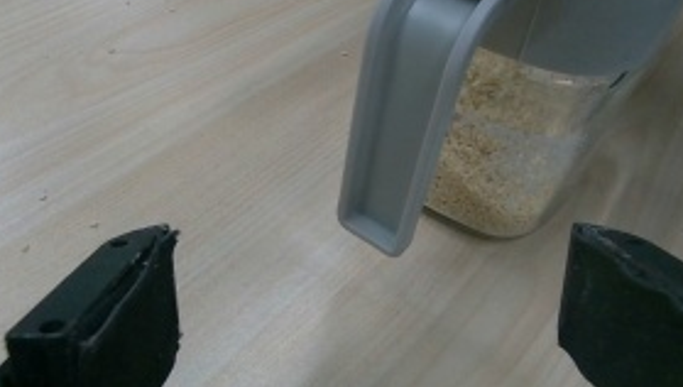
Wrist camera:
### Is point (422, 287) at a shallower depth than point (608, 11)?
No.

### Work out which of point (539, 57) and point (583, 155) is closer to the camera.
Point (539, 57).

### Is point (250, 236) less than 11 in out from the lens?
Yes.

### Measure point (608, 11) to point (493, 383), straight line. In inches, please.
Approximately 3.9 in.

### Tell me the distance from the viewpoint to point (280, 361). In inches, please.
Approximately 5.9 in.

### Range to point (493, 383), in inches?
Approximately 5.9 in.

